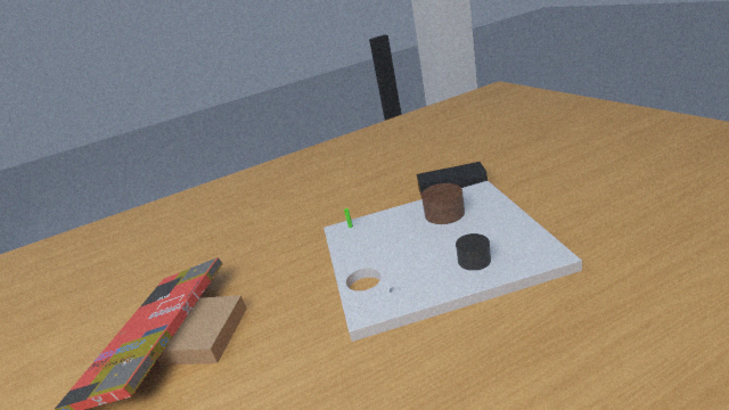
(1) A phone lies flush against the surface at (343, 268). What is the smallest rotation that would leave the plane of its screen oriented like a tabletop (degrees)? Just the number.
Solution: 0
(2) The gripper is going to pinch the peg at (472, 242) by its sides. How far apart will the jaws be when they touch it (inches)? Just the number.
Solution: 1.2
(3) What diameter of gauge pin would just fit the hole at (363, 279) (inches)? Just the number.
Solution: 1.4
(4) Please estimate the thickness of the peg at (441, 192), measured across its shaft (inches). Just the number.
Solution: 1.9
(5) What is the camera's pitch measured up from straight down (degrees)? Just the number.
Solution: 62
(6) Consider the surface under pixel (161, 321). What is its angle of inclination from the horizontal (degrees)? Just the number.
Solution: 16
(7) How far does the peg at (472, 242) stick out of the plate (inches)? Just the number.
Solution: 0.8
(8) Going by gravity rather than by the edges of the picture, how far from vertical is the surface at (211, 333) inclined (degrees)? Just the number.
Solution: 89
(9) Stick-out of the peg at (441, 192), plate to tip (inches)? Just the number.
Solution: 1.1
